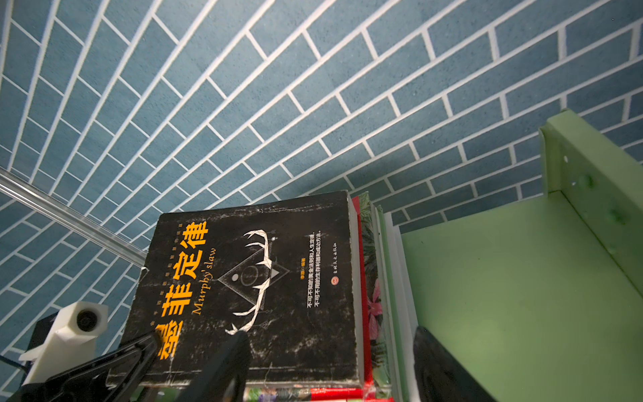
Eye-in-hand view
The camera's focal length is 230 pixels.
**What is the forward (approach-axis) distance from the jaw tips to the black book near (255,270) (centimeters)? Digits only.**
10.8

**Q: lateral offset of the black book near (255,270) from the end effector's fingertips. (in centimeters) Digits only. Use signs: + is right.**
-6.6

